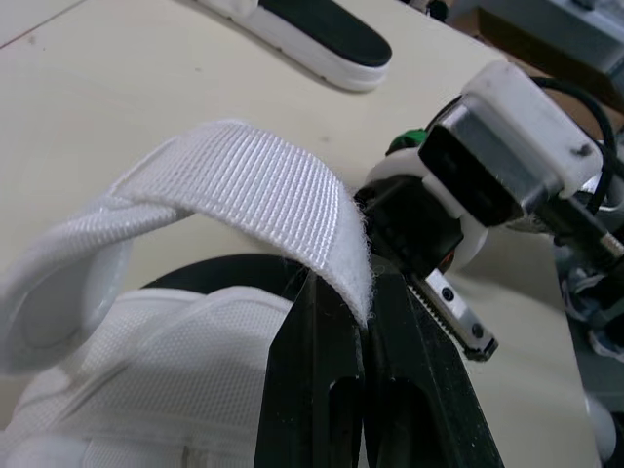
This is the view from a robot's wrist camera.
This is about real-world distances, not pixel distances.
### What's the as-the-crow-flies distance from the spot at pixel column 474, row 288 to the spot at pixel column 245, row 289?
around 6.7 inches

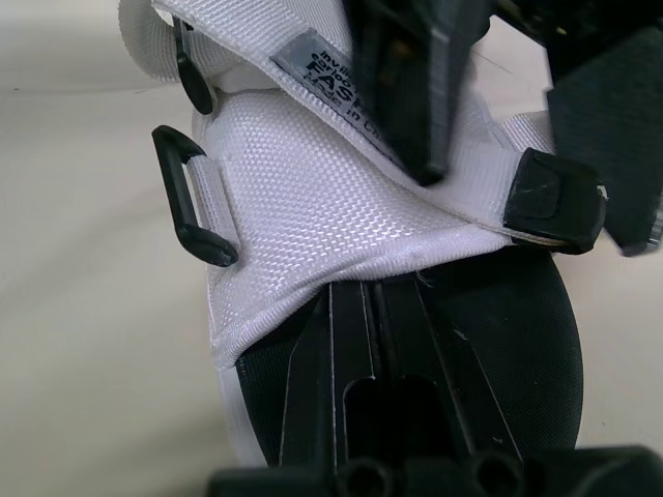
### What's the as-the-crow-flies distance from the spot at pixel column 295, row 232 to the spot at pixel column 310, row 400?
around 1.4 inches

